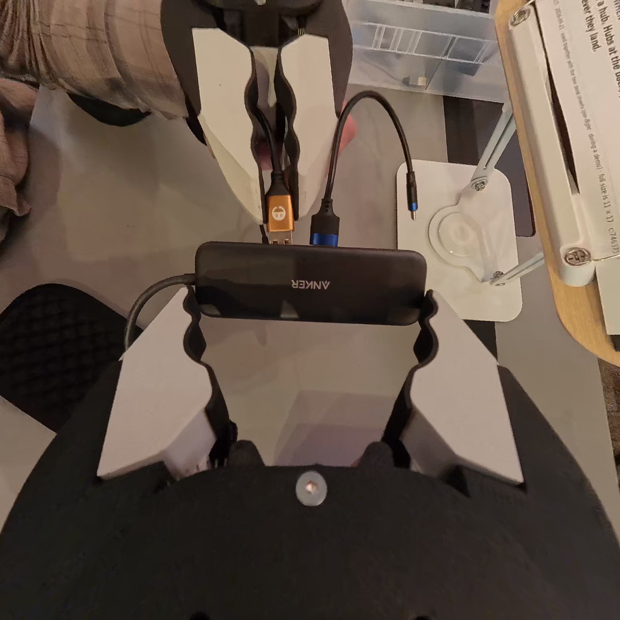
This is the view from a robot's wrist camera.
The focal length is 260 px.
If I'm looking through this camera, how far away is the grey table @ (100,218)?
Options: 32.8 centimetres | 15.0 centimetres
32.8 centimetres
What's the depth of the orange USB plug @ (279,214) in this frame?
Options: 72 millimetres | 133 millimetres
133 millimetres
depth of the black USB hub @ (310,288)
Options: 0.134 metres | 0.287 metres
0.134 metres
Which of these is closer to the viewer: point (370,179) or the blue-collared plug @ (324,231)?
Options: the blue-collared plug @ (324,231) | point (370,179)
the blue-collared plug @ (324,231)
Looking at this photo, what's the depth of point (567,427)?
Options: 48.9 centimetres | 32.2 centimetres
32.2 centimetres
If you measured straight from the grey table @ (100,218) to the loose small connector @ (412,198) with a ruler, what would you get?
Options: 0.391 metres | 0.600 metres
0.391 metres
